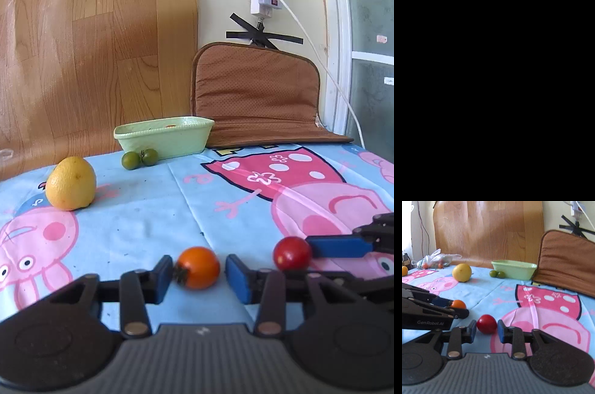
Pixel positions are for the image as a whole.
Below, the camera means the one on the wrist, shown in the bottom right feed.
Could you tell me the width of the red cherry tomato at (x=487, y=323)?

Best guess: 3.1 centimeters.

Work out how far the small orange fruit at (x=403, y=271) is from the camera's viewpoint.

The small orange fruit at (x=403, y=271) sits about 49.0 centimeters away.

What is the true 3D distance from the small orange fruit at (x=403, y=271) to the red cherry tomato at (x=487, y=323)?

It comes to 61.0 centimeters.

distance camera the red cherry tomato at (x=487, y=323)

It's 15.3 centimeters away.

